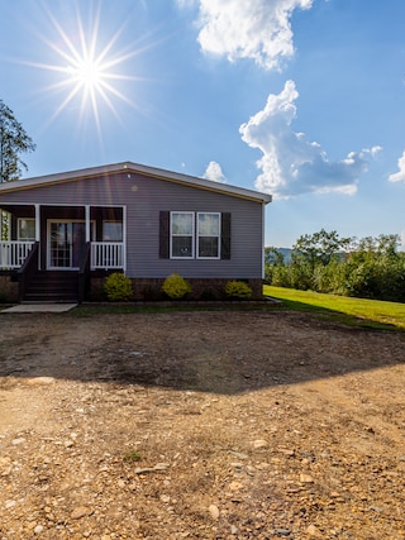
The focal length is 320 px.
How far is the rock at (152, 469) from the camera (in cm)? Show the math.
Edges: (134, 473), (169, 465)
Actual size ≈ 24.4 cm
Apparent size = √((169 − 134)² + (473 − 465)²) = 36 px
Distance from the camera = focal length × actual size ÷ apparent size = 320 × 24.4 ÷ 36 = 216.9 cm
